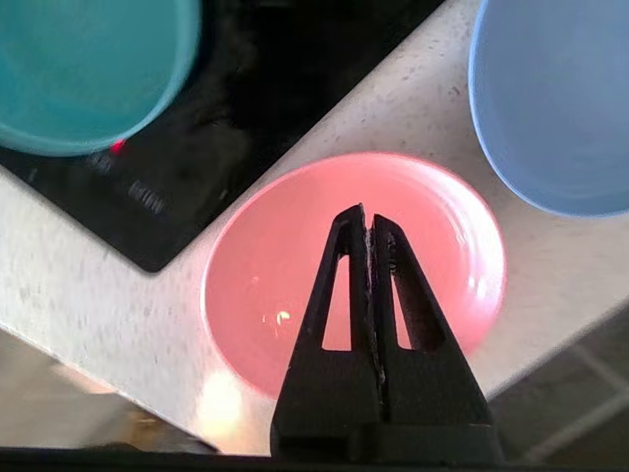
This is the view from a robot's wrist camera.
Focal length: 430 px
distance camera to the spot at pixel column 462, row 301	0.314 m.
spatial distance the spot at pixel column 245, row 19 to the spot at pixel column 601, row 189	0.261 m.
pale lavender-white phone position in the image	Can't see any pale lavender-white phone.
